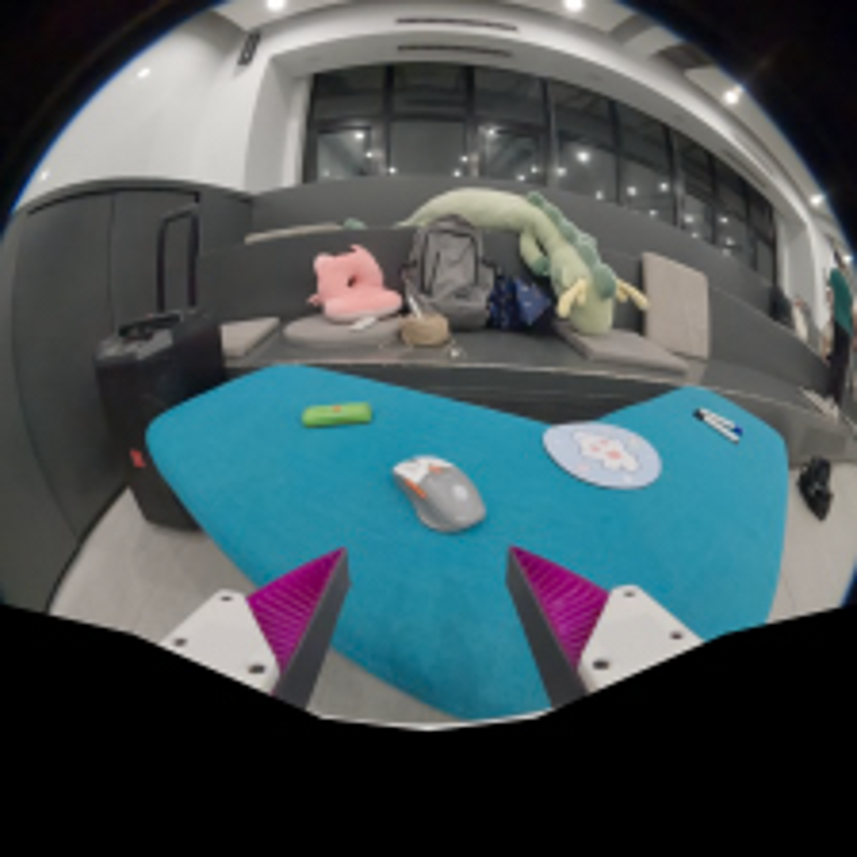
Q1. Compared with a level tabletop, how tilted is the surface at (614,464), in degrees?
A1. 2

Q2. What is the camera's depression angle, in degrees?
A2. 28

